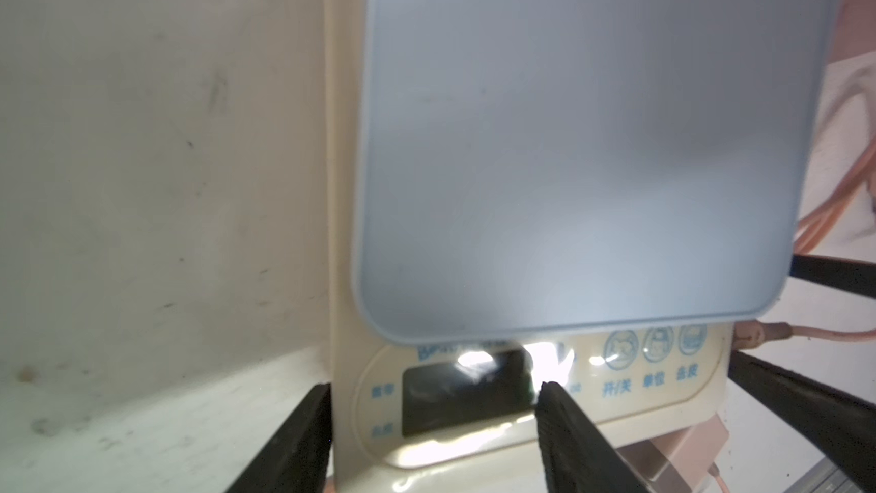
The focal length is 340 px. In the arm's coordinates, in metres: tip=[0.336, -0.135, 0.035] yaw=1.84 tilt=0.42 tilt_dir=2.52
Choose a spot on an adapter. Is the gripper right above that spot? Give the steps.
Adapter: at (665, 466)
Spot straight below the gripper: (441, 400)
Gap right in the picture ≈ 0.104 m
Gap up in the picture ≈ -0.063 m
Picture right, in the arm's axes = (cos(yaw), sin(yaw)) = (cos(1.84), sin(1.84)) = (-0.266, 0.964)
Picture up, in the arm's axes = (-sin(yaw), cos(yaw)) = (-0.964, -0.266)
Move = gap right × picture right + gap up × picture up = 0.104 × (-0.266, 0.964) + (-0.063) × (-0.964, -0.266) = (0.033, 0.117) m
New position = tip + move = (0.336, -0.135) + (0.033, 0.117) = (0.369, -0.018) m
Length of the move = √(0.033² + 0.117²) = 0.122 m
Lined up (within 0.02 m)? 0.122 ≥ 0.02, so no
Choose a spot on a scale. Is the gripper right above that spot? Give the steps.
Scale: at (583, 117)
Spot straight below the gripper: (441, 400)
Gap right in the picture ≈ 0.028 m
Gap up in the picture ≈ 0.072 m
Picture right, in the arm's axes = (cos(yaw), sin(yaw)) = (cos(1.84), sin(1.84)) = (-0.266, 0.964)
Picture up, in the arm's axes = (-sin(yaw), cos(yaw)) = (-0.964, -0.266)
Move = gap right × picture right + gap up × picture up = 0.028 × (-0.266, 0.964) + 0.072 × (-0.964, -0.266) = (-0.077, 0.008) m
New position = tip + move = (0.336, -0.135) + (-0.077, 0.008) = (0.259, -0.127) m
Length of the move = √((-0.077)² + 0.008²) = 0.077 m
Lined up (within 0.02 m)? 0.077 ≥ 0.02, so no
